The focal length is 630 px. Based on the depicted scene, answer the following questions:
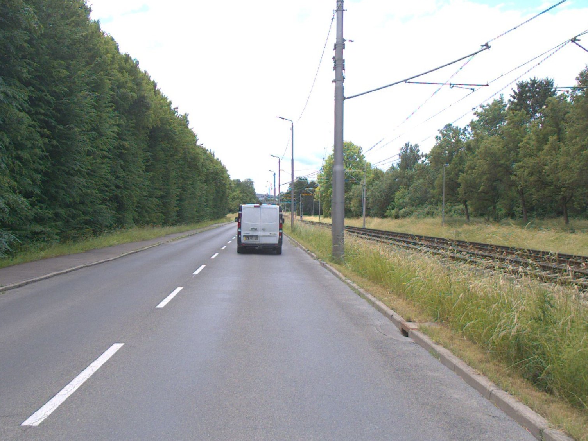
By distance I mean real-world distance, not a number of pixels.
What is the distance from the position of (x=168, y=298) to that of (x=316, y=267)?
8.70m

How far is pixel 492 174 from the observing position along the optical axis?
56.0 m

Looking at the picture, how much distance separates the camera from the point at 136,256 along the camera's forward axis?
24974 mm

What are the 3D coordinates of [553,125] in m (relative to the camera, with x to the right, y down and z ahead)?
(19.33, -6.74, 47.40)

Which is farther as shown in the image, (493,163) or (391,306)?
(493,163)

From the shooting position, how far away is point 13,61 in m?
21.2

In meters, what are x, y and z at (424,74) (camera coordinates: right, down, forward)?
(4.54, -4.84, 22.02)

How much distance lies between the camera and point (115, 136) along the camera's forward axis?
1311 inches

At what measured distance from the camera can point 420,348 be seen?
7720mm

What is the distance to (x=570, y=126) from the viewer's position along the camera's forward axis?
41407 millimetres

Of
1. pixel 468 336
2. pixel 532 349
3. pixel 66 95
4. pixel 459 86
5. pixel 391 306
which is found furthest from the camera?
pixel 66 95

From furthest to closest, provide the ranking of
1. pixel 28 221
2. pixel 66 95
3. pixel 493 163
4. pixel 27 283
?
pixel 493 163 > pixel 66 95 > pixel 28 221 > pixel 27 283

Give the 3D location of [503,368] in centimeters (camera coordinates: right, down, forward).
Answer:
(204, 137, 621)

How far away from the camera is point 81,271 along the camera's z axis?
18.3m

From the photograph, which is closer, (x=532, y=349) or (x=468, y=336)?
(x=532, y=349)

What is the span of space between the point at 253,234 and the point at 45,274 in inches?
376

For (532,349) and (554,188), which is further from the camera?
(554,188)

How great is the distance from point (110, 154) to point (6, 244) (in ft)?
59.3

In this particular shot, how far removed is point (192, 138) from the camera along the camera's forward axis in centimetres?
7401

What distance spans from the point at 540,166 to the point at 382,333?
40721 millimetres

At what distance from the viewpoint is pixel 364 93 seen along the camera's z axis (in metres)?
21.9

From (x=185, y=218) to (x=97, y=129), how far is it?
40.9m

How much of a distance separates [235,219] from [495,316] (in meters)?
22.7
